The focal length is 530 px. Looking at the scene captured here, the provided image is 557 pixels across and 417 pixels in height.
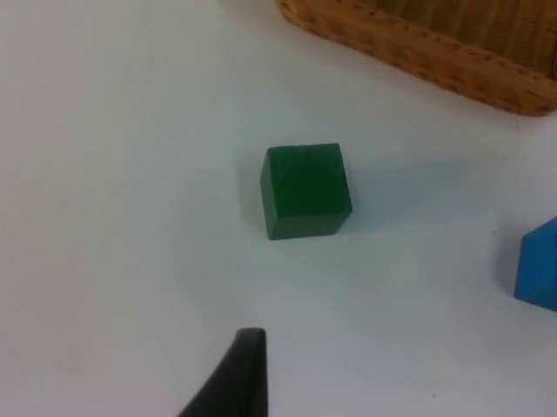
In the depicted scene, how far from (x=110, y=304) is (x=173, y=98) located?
16.0 cm

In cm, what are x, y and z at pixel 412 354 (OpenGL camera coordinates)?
(8.7, -9.1, -35.5)

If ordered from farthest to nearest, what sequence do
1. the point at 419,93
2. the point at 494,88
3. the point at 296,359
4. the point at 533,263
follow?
the point at 419,93 → the point at 494,88 → the point at 533,263 → the point at 296,359

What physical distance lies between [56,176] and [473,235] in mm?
298

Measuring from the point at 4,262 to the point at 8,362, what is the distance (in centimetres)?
6.3

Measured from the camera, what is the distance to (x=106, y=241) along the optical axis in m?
0.356

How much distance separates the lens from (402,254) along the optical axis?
1.247ft

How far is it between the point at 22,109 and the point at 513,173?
0.368m

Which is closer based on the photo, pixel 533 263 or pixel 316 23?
pixel 533 263

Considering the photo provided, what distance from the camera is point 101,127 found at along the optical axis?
387mm

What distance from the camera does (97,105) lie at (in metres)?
0.393

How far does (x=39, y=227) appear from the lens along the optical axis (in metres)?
0.354

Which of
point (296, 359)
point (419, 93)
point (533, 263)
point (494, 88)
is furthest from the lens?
point (419, 93)

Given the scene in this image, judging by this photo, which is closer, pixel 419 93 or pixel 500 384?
pixel 500 384

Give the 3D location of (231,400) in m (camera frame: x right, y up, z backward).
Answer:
(-0.008, -0.028, -0.082)

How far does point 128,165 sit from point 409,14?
262mm

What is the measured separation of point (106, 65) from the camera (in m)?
0.406

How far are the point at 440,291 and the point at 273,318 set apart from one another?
0.391 feet

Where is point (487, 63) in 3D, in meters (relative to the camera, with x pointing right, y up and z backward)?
(0.142, 0.107, -0.371)

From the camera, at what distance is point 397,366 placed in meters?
0.351

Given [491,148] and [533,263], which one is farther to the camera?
[491,148]

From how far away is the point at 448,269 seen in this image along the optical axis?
38.0 centimetres

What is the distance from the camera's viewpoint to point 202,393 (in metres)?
0.085
